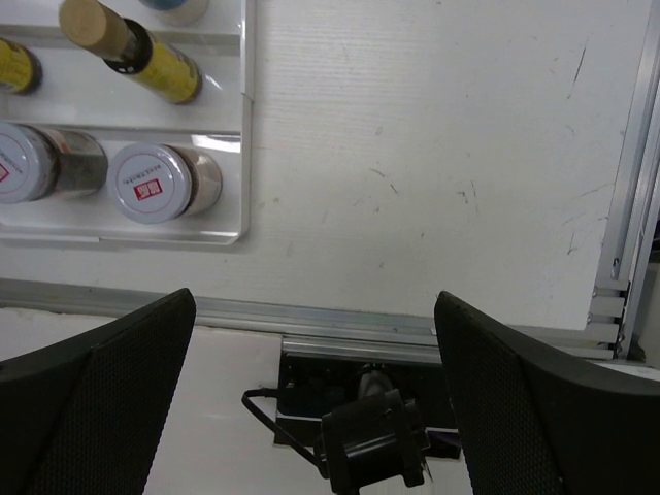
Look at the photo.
**Question:** Hey, which is nearer the camera, the spot at pixel [79, 336] or the spot at pixel [234, 229]? Answer in a sentence.
**Answer:** Pretty sure it's the spot at pixel [79, 336].

**Question:** Estimate the distance between the camera and the spot at pixel [303, 454]. Measure in m. Tell me briefly.
**Answer:** Roughly 0.360 meters.

**Question:** distance camera the spot at pixel [75, 155]
Measure in m. Tell me briefly.
**Answer:** Around 0.343 meters.

**Question:** Depth-wise, the spot at pixel [263, 458] or the spot at pixel [515, 360]: which comes first? Answer in a sentence.
**Answer:** The spot at pixel [515, 360] is nearer.

**Question:** Depth estimate for the spot at pixel [8, 272], please. Measure in m. Tell me briefly.
**Answer:** 0.421 meters, roughly.

**Question:** how far is it the spot at pixel [79, 336] to the spot at pixel [515, 360]
Measure in m. Answer in a sentence.
**Answer:** The distance is about 0.101 meters.

